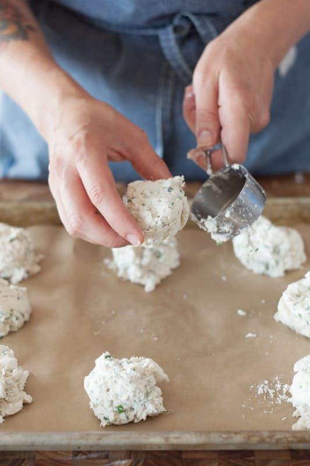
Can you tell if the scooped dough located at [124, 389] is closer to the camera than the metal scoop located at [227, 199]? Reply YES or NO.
YES.
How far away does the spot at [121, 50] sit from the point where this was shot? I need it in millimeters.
Approximately 887 millimeters.
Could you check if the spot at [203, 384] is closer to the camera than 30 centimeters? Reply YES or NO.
NO.
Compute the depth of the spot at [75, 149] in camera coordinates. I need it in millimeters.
Approximately 656 millimeters.
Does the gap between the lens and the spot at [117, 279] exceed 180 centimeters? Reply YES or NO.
NO.
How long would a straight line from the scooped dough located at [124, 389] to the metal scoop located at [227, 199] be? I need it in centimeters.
Approximately 19.0 centimeters.
